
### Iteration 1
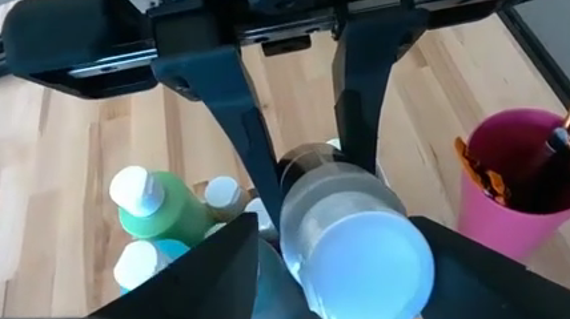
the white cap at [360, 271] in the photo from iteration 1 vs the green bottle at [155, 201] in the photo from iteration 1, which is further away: the green bottle

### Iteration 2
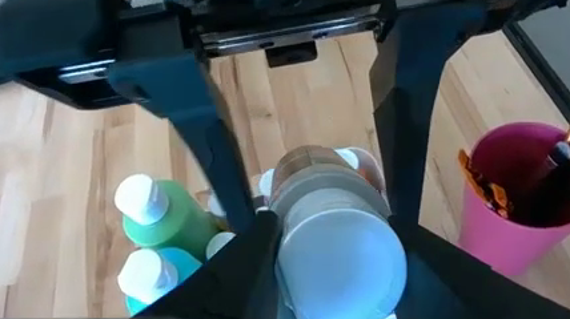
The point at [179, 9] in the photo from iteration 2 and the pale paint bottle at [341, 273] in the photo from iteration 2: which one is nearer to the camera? the pale paint bottle at [341, 273] in the photo from iteration 2
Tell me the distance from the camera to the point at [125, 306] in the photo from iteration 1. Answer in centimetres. 6.3 centimeters
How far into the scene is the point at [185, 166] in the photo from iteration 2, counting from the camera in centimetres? 48.7 centimeters
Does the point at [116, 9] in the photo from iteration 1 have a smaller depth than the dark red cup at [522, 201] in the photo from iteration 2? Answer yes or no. yes
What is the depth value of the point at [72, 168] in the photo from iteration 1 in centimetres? 51.5 centimeters
